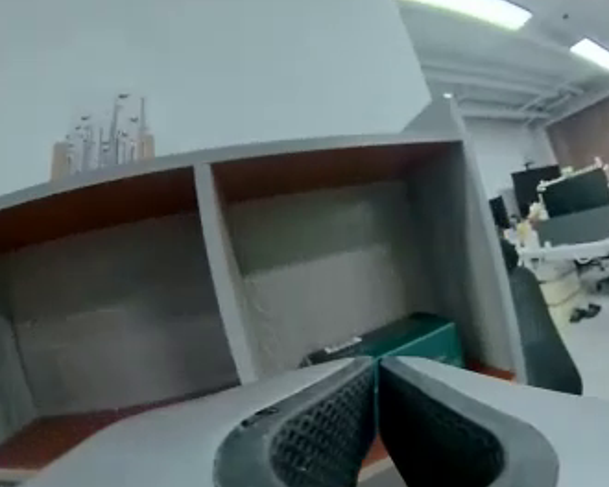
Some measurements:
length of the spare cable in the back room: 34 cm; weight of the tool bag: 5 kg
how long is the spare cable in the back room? 34 cm
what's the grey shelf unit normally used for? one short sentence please it's used for storing things and keeping them organised.
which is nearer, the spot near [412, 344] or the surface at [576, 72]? the spot near [412, 344]
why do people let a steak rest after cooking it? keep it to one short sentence resting helps the meat hold on to its juices when you cut it.
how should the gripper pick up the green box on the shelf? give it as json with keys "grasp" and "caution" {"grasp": "close the fingers gently on opposite sides of the box", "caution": "don't squeeze too hard or bump the shelf walls"}
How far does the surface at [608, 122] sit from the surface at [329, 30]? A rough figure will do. 5267 millimetres
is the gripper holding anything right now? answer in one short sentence no, the gripper doesn't seem to be holding anything.
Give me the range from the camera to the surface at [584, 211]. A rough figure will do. 1445 millimetres
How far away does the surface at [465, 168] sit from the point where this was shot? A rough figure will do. 255 millimetres
